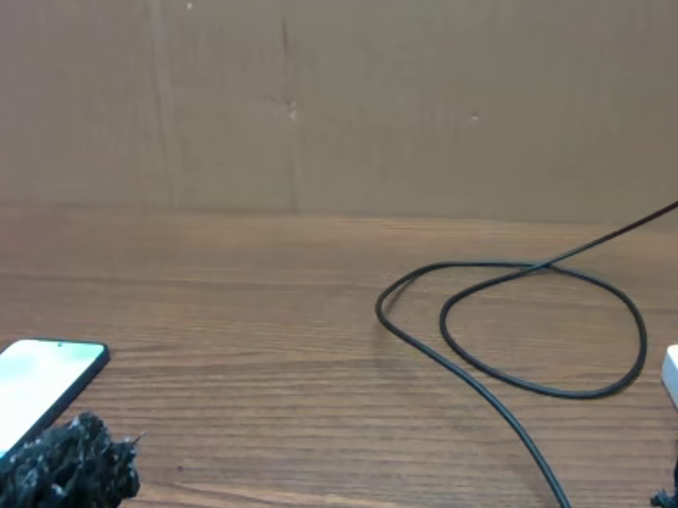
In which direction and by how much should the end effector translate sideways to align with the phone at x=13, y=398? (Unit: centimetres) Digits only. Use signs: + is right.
-25.3
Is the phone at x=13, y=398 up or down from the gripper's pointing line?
down
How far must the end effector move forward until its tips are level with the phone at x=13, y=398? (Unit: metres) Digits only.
0.215
